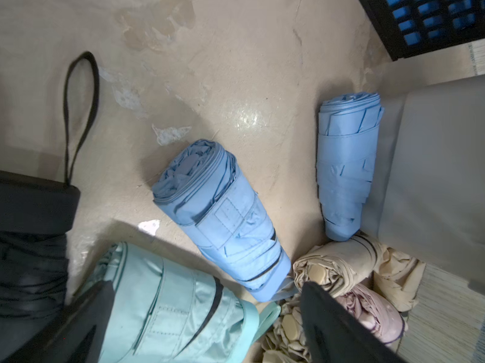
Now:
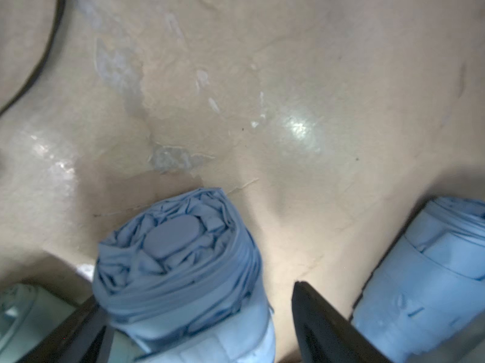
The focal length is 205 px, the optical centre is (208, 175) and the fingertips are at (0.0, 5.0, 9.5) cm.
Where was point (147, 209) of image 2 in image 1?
[167, 167]
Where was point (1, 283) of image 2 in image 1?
[98, 253]
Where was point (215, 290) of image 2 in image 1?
[217, 170]
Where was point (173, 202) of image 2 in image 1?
[179, 156]
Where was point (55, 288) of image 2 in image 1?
[132, 242]
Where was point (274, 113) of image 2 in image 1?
[211, 90]
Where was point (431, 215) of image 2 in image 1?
[322, 112]
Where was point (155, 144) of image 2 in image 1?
[157, 130]
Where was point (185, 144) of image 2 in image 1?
[173, 124]
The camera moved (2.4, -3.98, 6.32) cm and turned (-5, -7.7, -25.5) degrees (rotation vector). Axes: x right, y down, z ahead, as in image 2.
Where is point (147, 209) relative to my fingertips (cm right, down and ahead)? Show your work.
In image 1: (167, 167)
Lens distortion: small
Corrected for the turn = (167, 167) rotated by (5, 7.7, 25.5) degrees = (205, 139)
Disparity in y = 139 - 209 = -70 px
Pixels from centre = 139 - 175 = -36 px
Depth = (focal length · move down - pixels from centre · move ahead) / disparity = (205 · (-3.98) - (-36) · 6.32) / (-70) = (-815.9 - (-227.52)) / (-70) = -588.38 / (-70) = 8.4 cm
Right of the camera = (x - centre x) · depth / focal length = (147 - 208) · 8.4 / 205 = -2.5 cm
Down from the camera = (y - centre y) · depth / focal length = (209 - 175) · 8.4 / 205 = 1.4 cm
Offset = (right, down, depth) - fingertips = (-2.5, 1.4, 8.4) - (0.0, 5.0, 9.5) = (-2.5, -3.6, -1.1) cm
Between the fingers? no
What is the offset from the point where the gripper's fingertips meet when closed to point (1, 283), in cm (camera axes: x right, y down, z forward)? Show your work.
In image 1: (98, 253)
Lens distortion: small
Corrected for the turn = (98, 253) rotated by (5, 7.7, 25.5) degrees = (115, 185)
Disparity in x = 115 - 1 = 114 px
Pixels from centre = 115 - 208 = -93 px
Depth = (focal length · move right - pixels from centre · move ahead) / disparity = (205 · 2.4 - (-93) · 6.32) / 114 = (492 - (-587.76)) / 114 = 1079.76 / 114 = 9.5 cm
Right of the camera ≈ -9.6 cm
Down from the camera ≈ 4.7 cm
Offset = (right, down, depth) - fingertips = (-9.6, 4.7, 9.5) - (0.0, 5.0, 9.5) = (-9.6, -0.3, 0.0) cm
Between the fingers? no
